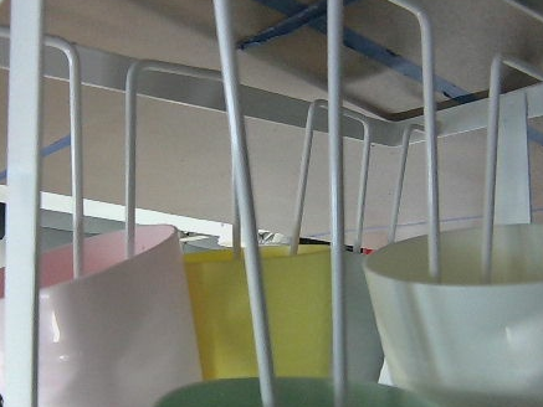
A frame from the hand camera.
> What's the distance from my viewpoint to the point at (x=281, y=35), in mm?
Approx. 233 millimeters
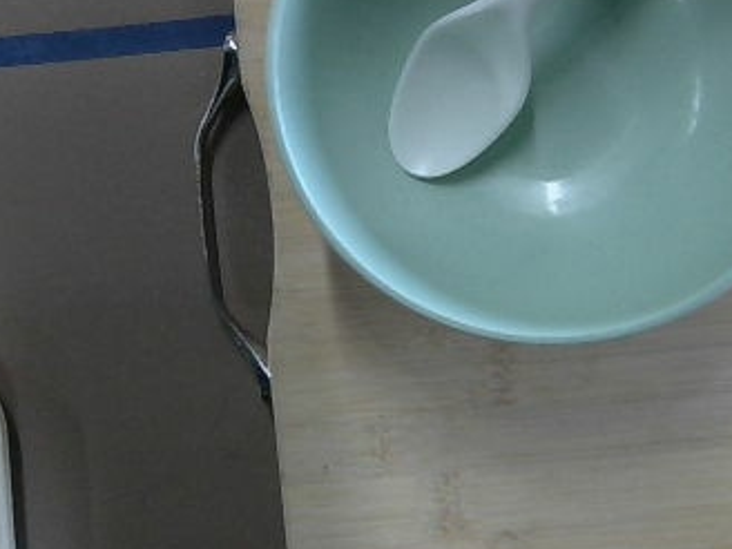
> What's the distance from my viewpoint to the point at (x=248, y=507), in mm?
Approx. 347 millimeters
